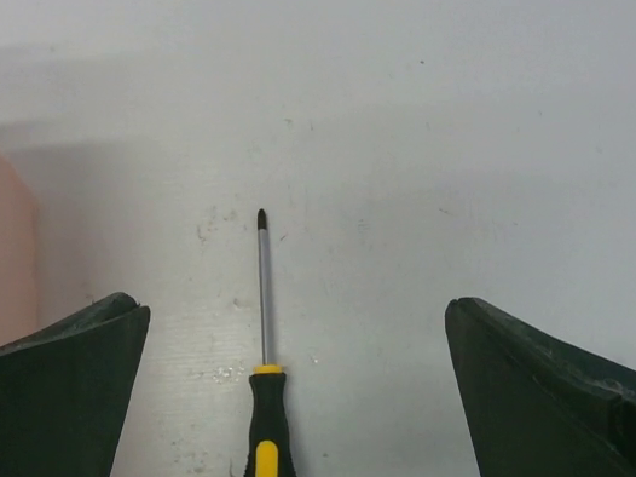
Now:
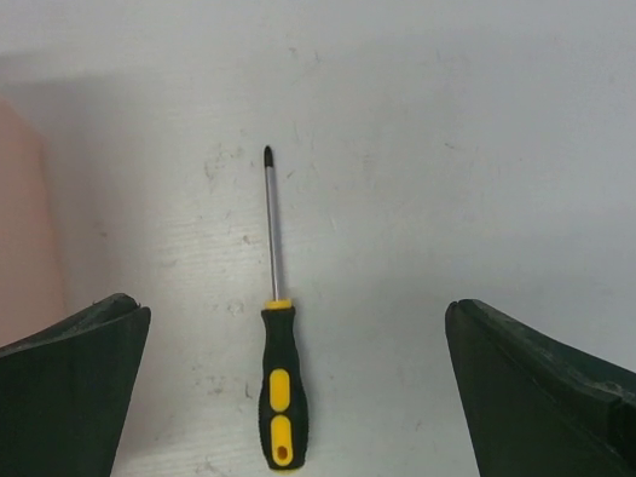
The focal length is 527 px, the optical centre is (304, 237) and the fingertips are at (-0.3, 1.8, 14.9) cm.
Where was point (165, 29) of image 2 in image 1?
[166, 102]
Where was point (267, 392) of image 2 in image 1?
[253, 468]
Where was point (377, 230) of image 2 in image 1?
[373, 295]
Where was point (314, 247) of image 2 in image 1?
[307, 311]
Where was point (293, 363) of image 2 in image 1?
[282, 435]
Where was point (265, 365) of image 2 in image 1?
[251, 436]
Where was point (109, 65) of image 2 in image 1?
[110, 134]
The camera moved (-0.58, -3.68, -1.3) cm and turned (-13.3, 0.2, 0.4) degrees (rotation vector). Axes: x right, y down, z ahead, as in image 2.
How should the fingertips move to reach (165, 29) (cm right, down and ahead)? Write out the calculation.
Match in image 1: (166, 102)
Lens distortion: small
With the camera's turn undone = (166, 102) rotated by (13.3, -0.2, -0.4) degrees = (150, -38)
Parallax in y = -38 − 29 = -67 px
Pixels from centre = -38 − 237 = -275 px
Depth = (focal length × move down − pixels from centre × move ahead) / parallax = (527 × (-3.68) − (-275) × (-1.3)) / (-67) = (-1939.36 − 357.5) / (-67) = -2296.86 / (-67) = 34.3 cm
Right of the camera = (x − centre x) × depth / focal length = (165 − 304) × 34.3 / 527 = -9.0 cm
Down from the camera = (y − centre y) × depth / focal length = (29 − 237) × 34.3 / 527 = -13.5 cm
From the fingertips = (right, down, depth) − fingertips = (-9.0, -13.5, 34.3) − (-0.3, 1.8, 14.9) = (-8.7, -15.3, 19.4) cm
Between the fingers? no
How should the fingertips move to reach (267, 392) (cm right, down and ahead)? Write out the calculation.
Match in image 1: (253, 468)
Lens distortion: small
With the camera's turn undone = (253, 468) rotated by (13.3, -0.2, -0.4) degrees = (256, 334)
Parallax in y = 334 − 392 = -58 px
Pixels from centre = 334 − 237 = 97 px
Depth = (focal length × move down − pixels from centre × move ahead) / parallax = (527 × (-3.68) − 97 × (-1.3)) / (-58) = (-1939.36 − (-126.1)) / (-58) = -1813.26 / (-58) = 31.3 cm
Right of the camera = (x − centre x) × depth / focal length = (267 − 304) × 31.3 / 527 = -2.2 cm
Down from the camera = (y − centre y) × depth / focal length = (392 − 237) × 31.3 / 527 = 9.2 cm
From the fingertips = (right, down, depth) − fingertips = (-2.2, 9.2, 31.3) − (-0.3, 1.8, 14.9) = (-1.9, 7.4, 16.4) cm
Between the fingers? no
